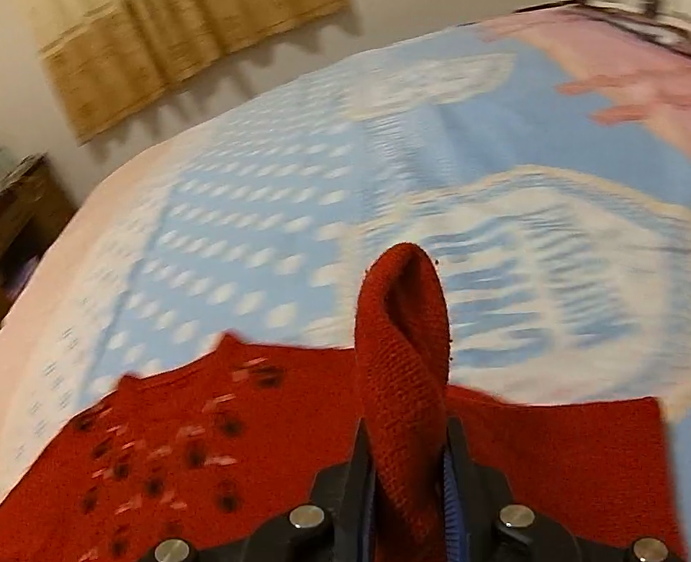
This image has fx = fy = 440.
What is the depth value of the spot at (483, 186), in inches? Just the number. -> 17.4
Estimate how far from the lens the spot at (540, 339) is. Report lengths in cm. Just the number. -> 28.6
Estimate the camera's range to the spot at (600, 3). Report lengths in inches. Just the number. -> 28.5
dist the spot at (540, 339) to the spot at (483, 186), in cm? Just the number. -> 21.1
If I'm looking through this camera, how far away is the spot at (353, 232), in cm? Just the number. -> 46.8
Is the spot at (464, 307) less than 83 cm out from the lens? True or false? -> True.
